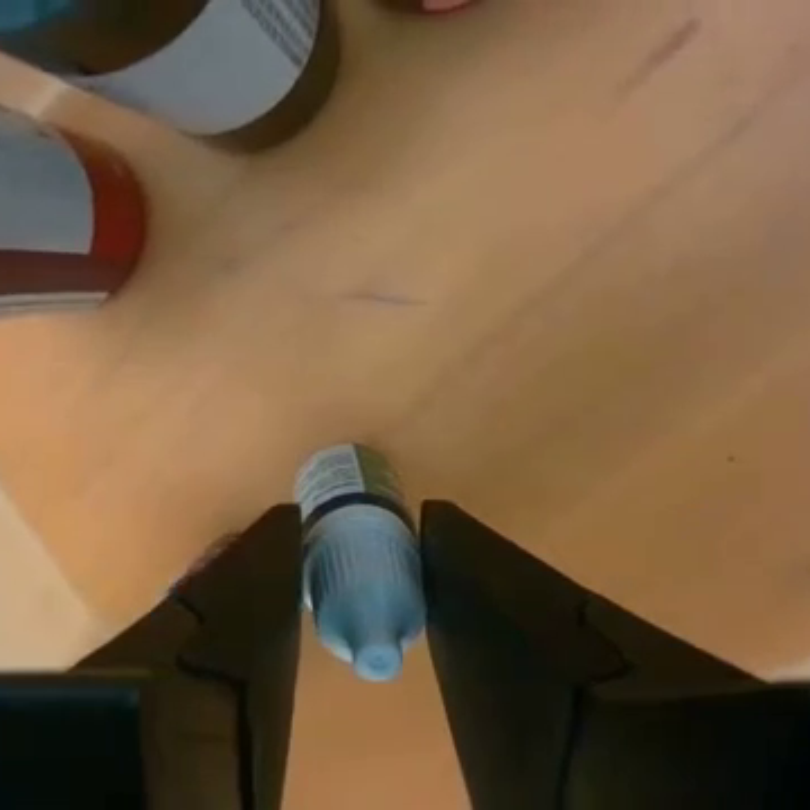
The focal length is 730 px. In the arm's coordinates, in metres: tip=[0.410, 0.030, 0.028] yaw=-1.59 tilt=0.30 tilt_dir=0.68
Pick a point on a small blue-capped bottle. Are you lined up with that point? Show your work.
Small blue-capped bottle: pixel (354, 586)
Where the gripper would land: (366, 538)
Error right in the image ~ 0.000 m
Error up in the image ~ -0.002 m
Image right, in the arm's axes = (cos(yaw), sin(yaw)) = (cos(-1.59), sin(-1.59)) = (-0.019, -1.000)
Image up, in the arm's axes = (-sin(yaw), cos(yaw)) = (1.000, -0.019)
Move = error right * image right + error up * image up = 0.000 * (-0.019, -1.000) + (-0.002) * (1.000, -0.019) = (-0.002, 0.000) m
Goal = tip + move = (0.410, 0.030) + (-0.002, 0.000) = (0.408, 0.030) m
Length of the move = sqrt((-0.002)**2 + 0.000**2) = 0.002 m
Lined up (within 0.02 m)? 0.002 < 0.02, so yes
